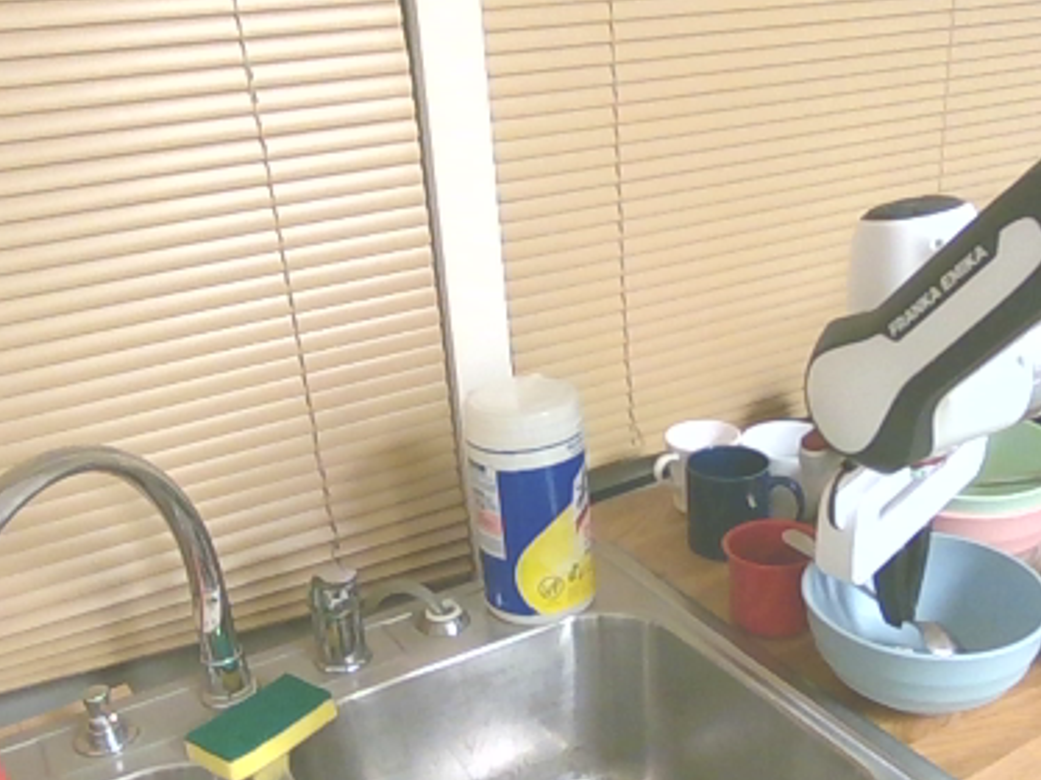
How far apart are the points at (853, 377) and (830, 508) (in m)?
0.151
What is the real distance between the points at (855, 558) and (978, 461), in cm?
17.3
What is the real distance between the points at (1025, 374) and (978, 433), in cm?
4.3
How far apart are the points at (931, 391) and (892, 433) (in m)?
0.041
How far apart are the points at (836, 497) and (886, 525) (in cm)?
5.8
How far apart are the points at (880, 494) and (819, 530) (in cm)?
5.0
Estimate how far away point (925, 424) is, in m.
0.627
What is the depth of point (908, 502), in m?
0.808
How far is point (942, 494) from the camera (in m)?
0.844
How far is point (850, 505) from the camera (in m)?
0.765
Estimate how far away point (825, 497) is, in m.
0.779
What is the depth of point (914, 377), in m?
0.602
